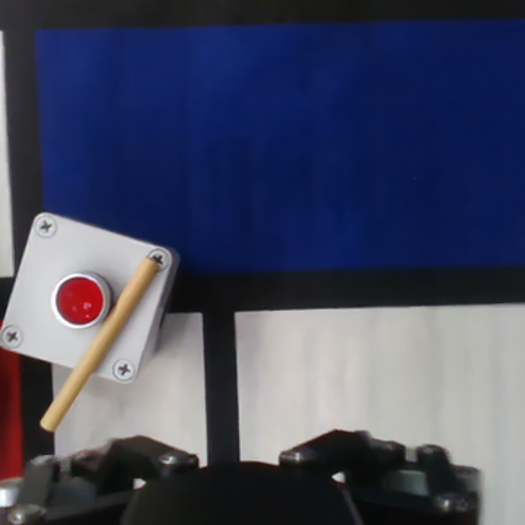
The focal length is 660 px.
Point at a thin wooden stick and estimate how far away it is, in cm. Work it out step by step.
Pixel: (137, 285)
Endpoints: (47, 429), (153, 261)
Size in the image = sqrt((153 - 47)**2 + (429 - 261)**2) = 199 px
Physical size ~ 10.0 cm
Distance = focal length * physical size / size in the image = 660 * 10.0 / 199 = 33.2 cm
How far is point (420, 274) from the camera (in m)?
0.426
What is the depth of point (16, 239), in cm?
42.3
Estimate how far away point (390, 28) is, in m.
0.425
